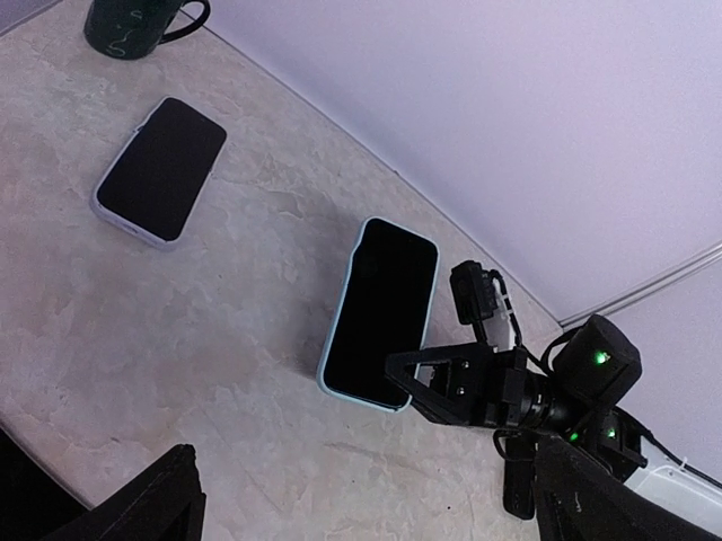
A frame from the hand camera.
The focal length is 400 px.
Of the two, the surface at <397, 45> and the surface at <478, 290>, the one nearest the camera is the surface at <478, 290>.
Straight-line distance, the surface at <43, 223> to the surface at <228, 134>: 20.8 cm.
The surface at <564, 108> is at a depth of 50.8 cm.
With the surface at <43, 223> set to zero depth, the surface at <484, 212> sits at 48.0 cm.
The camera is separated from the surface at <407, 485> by 32.7 cm.
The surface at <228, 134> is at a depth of 36.4 cm.
